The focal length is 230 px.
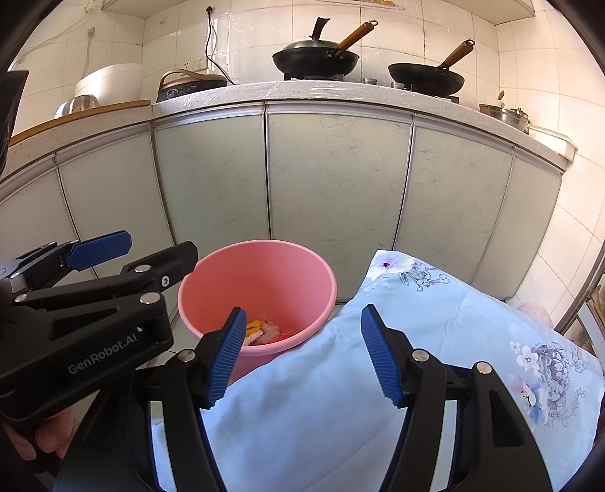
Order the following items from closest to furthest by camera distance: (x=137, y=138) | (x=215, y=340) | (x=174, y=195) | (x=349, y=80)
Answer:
1. (x=215, y=340)
2. (x=137, y=138)
3. (x=174, y=195)
4. (x=349, y=80)

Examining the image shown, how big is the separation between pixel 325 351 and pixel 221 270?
0.23 meters

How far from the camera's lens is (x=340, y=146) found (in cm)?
56.2

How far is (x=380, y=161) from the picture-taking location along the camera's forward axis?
1.877ft

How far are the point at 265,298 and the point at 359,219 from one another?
38.0cm

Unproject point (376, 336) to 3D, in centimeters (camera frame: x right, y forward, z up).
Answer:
(3.2, 9.4, -3.8)

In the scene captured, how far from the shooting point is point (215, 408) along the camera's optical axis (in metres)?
0.17

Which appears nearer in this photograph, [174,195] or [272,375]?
[272,375]

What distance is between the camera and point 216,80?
2.141 feet

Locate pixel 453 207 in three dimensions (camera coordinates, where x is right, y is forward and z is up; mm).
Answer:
(469, 611, 133)

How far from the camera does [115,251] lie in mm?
131

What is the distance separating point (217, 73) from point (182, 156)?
66.8 centimetres

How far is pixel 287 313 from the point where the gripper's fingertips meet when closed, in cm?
33.4

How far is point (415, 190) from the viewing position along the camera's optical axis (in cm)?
60.2

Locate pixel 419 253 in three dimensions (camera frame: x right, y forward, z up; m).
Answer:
(0.393, 0.717, -0.011)

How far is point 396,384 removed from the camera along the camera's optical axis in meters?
0.07

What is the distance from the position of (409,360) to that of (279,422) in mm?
161

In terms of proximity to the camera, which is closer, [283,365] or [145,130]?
[283,365]

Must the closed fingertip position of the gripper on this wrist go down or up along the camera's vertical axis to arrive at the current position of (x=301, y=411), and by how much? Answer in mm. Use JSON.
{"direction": "down", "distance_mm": 112}

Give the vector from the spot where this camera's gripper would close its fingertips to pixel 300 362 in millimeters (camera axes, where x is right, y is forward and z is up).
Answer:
(-4, 90, -78)

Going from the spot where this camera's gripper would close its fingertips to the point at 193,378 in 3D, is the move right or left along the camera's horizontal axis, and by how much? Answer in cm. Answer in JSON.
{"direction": "left", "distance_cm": 3.8}

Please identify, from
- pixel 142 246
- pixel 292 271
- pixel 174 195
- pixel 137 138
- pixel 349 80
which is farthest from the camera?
pixel 349 80

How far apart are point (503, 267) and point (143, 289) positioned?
43.60 inches

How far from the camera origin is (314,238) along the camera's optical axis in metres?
0.73

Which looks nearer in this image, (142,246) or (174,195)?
(142,246)

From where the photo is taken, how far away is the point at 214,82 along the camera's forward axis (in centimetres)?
64.9

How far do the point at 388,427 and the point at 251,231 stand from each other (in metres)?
0.66
